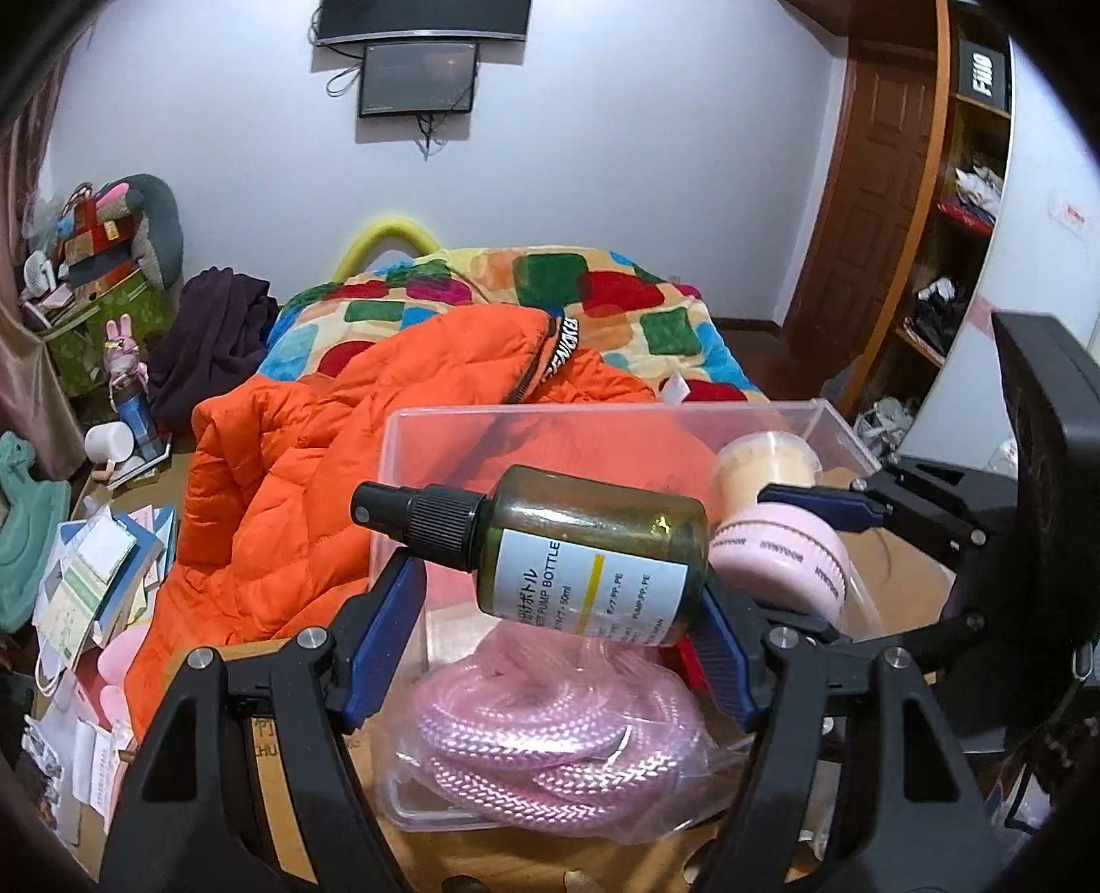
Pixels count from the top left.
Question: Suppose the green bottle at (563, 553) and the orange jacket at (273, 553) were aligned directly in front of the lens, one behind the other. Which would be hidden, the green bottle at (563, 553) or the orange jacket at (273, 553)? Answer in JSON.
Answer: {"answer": "the orange jacket"}

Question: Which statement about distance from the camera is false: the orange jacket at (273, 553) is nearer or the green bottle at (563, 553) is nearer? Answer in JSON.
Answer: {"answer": "the orange jacket is nearer"}

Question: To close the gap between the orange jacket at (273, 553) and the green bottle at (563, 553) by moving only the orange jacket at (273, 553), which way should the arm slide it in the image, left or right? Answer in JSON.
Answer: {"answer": "right"}

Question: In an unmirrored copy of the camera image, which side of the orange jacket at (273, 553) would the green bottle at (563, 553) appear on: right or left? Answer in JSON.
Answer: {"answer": "right"}

